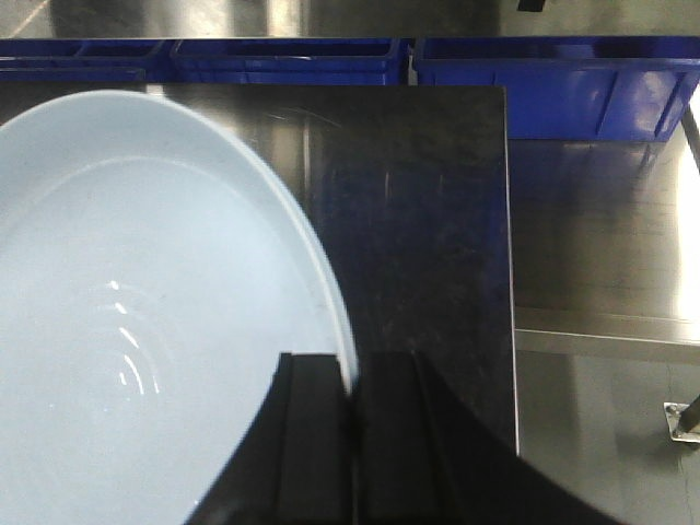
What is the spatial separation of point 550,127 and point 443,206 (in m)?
0.630

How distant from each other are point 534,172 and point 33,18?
0.728 metres

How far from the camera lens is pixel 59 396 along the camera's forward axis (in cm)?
16.1

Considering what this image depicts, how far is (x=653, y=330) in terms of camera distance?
742 millimetres

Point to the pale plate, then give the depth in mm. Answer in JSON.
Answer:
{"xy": [132, 327], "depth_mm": 159}

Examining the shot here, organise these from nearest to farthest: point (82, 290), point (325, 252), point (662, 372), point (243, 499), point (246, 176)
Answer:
point (243, 499), point (246, 176), point (82, 290), point (325, 252), point (662, 372)

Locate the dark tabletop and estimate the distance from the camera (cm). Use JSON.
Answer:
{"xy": [422, 218], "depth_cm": 36.9}

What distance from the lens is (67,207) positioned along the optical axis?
0.549 ft

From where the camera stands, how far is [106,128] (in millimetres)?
155

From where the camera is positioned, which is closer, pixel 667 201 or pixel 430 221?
pixel 430 221

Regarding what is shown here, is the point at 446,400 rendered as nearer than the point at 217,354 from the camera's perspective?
Yes

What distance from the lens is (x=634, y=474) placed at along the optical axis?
3.412ft

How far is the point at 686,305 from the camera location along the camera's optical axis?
2.437ft

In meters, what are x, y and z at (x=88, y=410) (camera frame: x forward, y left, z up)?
(0.159, 0.075, -0.050)

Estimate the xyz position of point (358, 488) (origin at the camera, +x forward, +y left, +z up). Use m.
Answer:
(0.080, -0.002, -0.037)

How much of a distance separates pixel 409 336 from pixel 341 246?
80mm

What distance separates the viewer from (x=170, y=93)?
49.5cm

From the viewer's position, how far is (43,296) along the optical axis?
168 millimetres

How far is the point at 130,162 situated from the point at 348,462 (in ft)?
0.370
